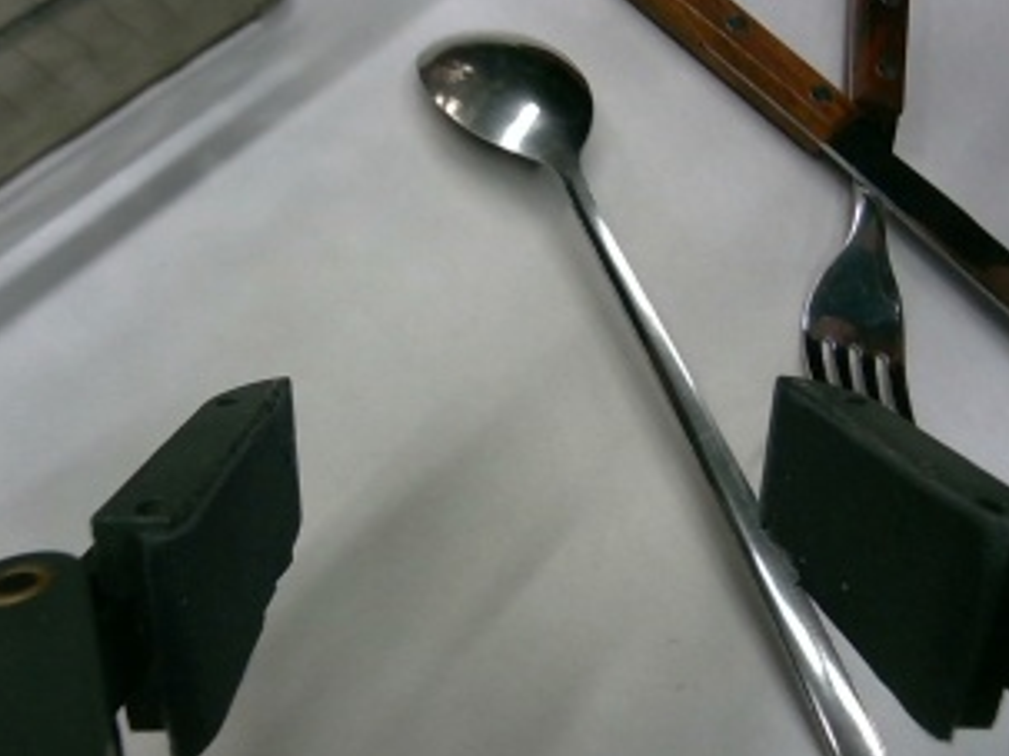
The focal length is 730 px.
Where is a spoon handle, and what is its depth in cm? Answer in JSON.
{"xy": [850, 741], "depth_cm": 13.1}
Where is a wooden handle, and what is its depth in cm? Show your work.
Pixel: (754, 48)
Opposite edges: (711, 66), (751, 17)
Apparent span = sqrt((751 - 711)**2 + (66 - 17)**2) = 63 px
Physical span ~ 1.5 cm
Distance from the camera = focal length * physical span / apparent span = 730 * 1.5 / 63 = 17.4 cm
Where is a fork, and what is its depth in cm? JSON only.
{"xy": [850, 318], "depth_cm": 16.3}
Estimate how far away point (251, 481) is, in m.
0.080
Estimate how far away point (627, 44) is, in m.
0.186
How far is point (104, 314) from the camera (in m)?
0.141
